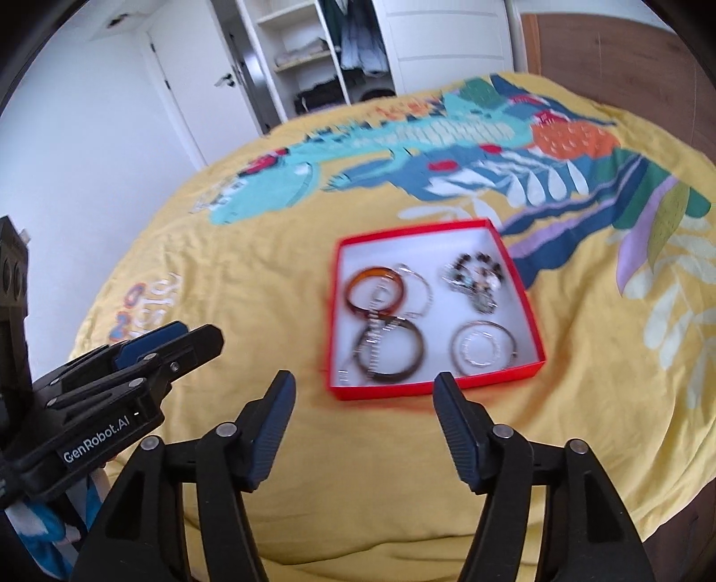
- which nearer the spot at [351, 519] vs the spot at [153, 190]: the spot at [351, 519]
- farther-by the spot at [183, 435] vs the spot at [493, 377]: 45 mm
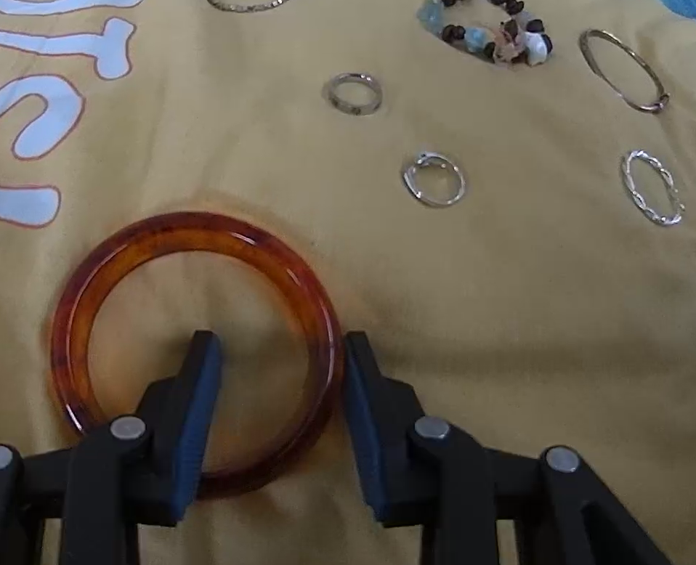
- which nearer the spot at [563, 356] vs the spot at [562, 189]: the spot at [563, 356]
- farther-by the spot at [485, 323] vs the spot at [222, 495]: 34 mm
